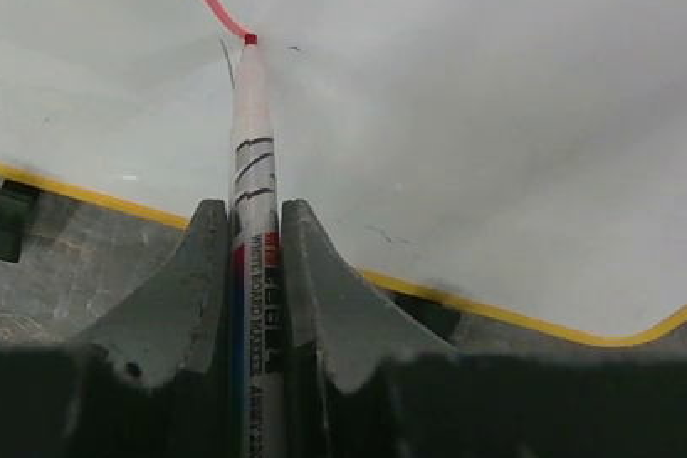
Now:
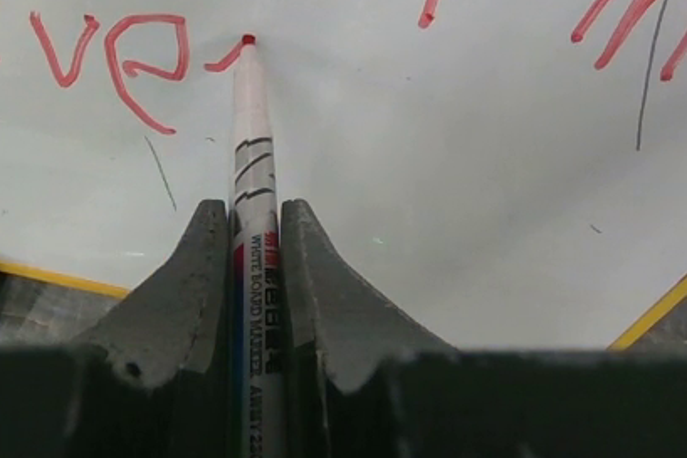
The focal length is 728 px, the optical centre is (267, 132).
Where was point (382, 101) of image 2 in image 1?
[501, 15]
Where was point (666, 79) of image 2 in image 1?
out of view
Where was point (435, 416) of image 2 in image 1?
on the gripper
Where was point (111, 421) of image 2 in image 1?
on the gripper
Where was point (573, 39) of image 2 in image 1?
out of view
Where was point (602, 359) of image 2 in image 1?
on the gripper
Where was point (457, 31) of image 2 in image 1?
out of view
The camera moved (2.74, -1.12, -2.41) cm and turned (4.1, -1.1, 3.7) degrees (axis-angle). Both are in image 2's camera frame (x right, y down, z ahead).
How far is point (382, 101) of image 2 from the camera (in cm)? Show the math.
Same point in image 1: (501, 15)
Lens distortion: small
Without the rotation = (501, 15) rotated by (-4.1, 1.1, -3.7) degrees = (508, 52)
Shift in x = 508 - 382 = 126 px
Pixels from centre = 508 - 267 = 241 px
Depth = (focal length · move right - pixels from centre · move ahead) / shift = (728 · 2.74 - 241 · (-2.41)) / 126 = (1994.72 - (-580.81)) / 126 = 2575.53 / 126 = 20.4 cm
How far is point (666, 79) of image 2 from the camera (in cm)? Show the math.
Same point in image 1: out of view, so can't triangulate
Depth ≈ 18.6 cm
